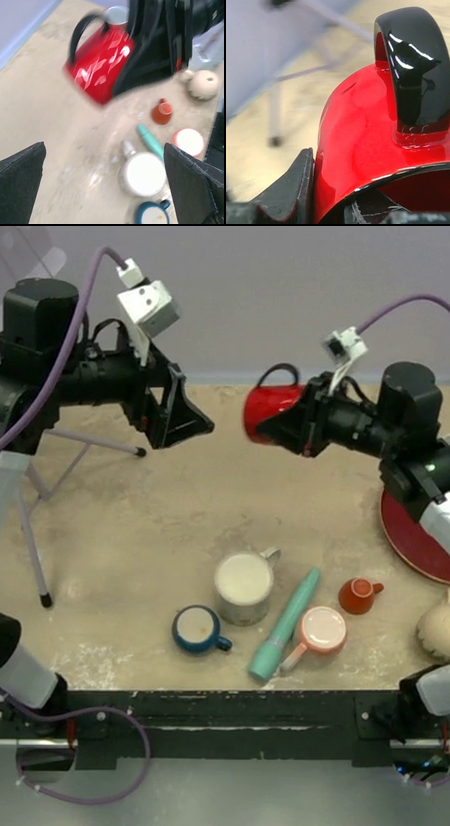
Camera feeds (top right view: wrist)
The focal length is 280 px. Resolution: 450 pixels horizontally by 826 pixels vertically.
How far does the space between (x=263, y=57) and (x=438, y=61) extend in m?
0.778

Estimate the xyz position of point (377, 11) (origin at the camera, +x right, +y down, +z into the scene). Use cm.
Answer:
(9.7, -25.1, 71.1)

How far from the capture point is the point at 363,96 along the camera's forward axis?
0.378 ft

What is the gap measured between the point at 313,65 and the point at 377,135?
0.642m

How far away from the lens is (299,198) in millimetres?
82

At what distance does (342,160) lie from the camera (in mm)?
91

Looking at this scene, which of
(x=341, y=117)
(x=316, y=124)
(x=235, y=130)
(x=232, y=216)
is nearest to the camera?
(x=232, y=216)

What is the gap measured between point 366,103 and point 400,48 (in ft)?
0.108

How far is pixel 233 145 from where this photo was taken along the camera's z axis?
2.297 feet

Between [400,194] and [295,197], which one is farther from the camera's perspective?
[400,194]

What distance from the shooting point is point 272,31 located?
30.54 inches

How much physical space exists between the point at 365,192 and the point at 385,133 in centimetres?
2.0

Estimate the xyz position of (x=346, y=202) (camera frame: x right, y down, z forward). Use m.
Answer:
(0.002, 0.027, 0.082)

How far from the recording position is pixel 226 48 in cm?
72.9

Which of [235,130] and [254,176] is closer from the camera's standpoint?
[254,176]

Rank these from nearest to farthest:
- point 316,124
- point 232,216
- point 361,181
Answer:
point 232,216, point 361,181, point 316,124

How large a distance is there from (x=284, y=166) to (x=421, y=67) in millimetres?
554

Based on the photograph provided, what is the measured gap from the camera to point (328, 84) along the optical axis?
0.660 metres

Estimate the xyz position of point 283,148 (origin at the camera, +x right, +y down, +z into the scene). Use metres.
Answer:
(-0.122, 0.082, 0.625)

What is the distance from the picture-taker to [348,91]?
0.415 ft

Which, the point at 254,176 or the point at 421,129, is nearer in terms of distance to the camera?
the point at 421,129

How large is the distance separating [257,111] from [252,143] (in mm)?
93

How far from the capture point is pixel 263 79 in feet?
2.717
